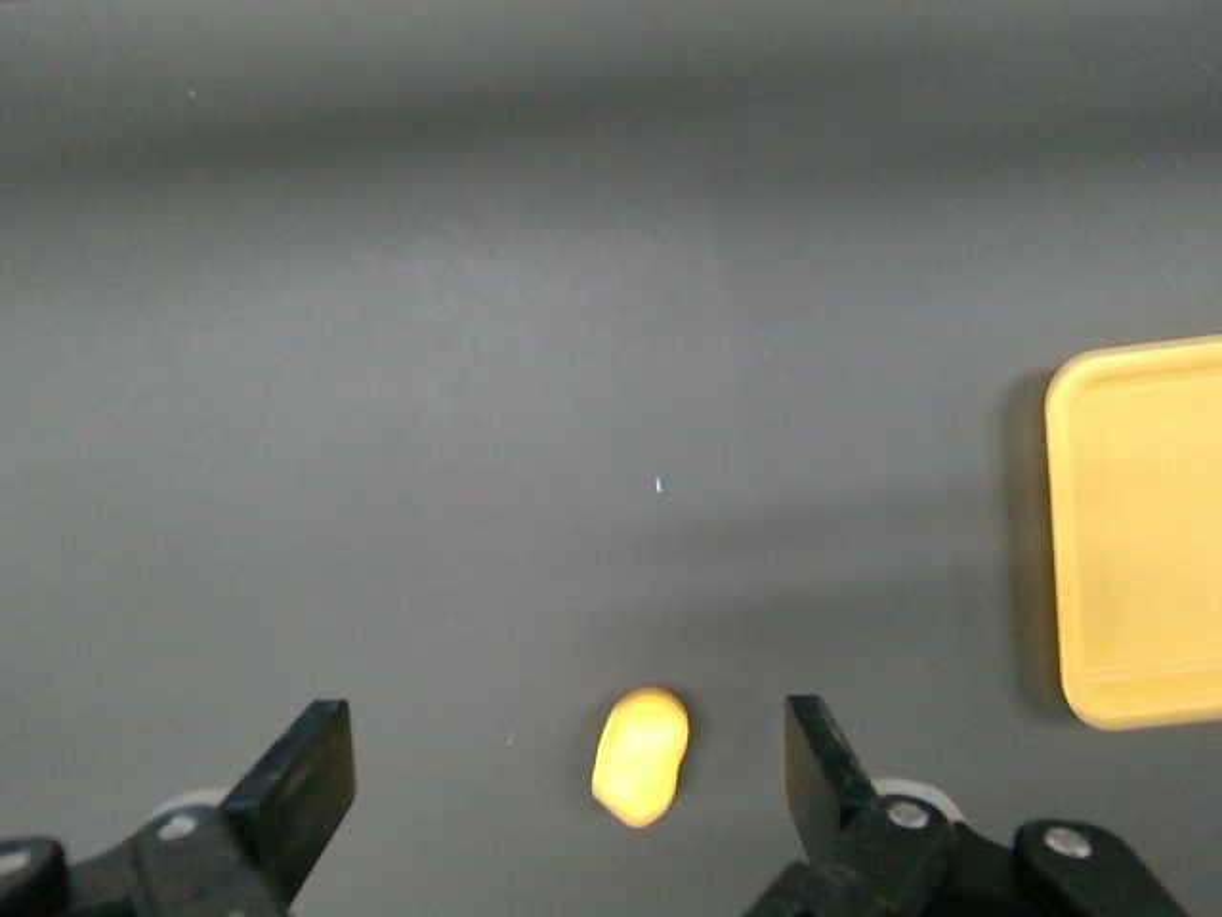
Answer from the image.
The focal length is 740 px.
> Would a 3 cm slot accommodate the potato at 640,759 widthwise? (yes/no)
No
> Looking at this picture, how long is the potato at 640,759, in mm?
It measures roughly 94 mm.
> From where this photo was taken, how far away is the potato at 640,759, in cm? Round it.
Close to 51 cm.
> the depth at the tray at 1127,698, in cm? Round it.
About 54 cm.
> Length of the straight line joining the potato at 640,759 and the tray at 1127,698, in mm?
approx 360 mm
